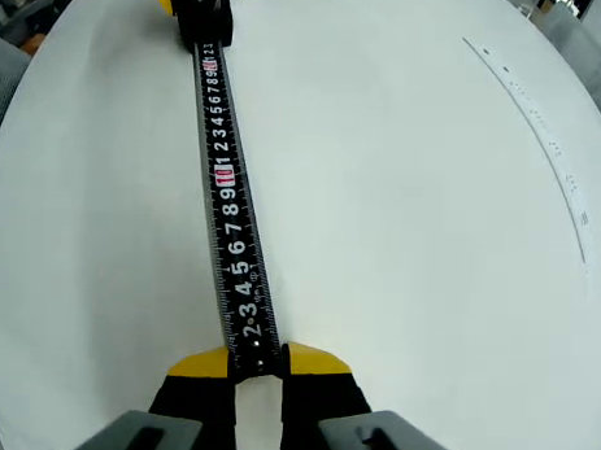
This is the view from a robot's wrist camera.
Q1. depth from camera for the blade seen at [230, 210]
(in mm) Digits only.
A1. 131

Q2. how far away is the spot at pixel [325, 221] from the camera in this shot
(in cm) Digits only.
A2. 15.1

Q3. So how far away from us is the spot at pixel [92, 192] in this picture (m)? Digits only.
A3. 0.142

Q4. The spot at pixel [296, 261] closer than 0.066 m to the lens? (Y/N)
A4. N

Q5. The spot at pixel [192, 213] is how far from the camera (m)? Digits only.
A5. 0.145

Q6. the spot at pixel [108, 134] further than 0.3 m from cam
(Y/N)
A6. N

